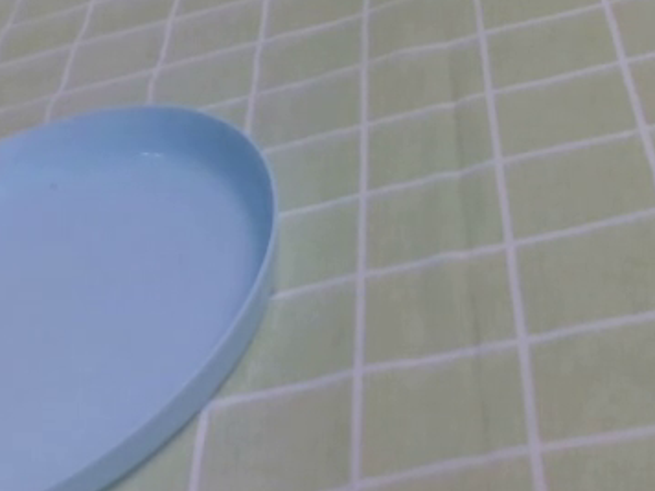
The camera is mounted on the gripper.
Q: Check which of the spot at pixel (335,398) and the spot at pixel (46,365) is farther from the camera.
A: the spot at pixel (46,365)
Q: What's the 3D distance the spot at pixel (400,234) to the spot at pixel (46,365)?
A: 123 millimetres
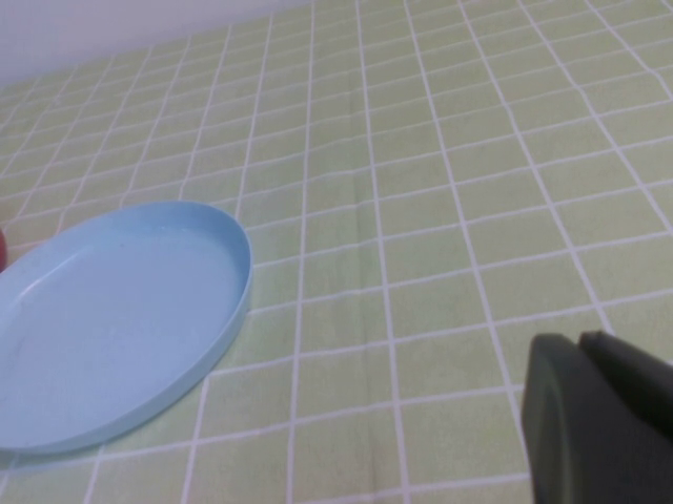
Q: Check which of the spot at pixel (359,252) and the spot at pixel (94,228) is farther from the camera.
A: the spot at pixel (94,228)
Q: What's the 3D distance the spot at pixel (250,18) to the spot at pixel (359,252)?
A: 488 millimetres
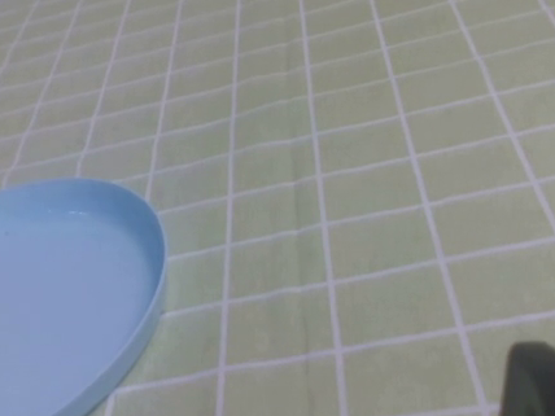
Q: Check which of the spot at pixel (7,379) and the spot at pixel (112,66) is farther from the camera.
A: the spot at pixel (112,66)
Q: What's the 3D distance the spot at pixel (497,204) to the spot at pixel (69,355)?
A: 203 millimetres
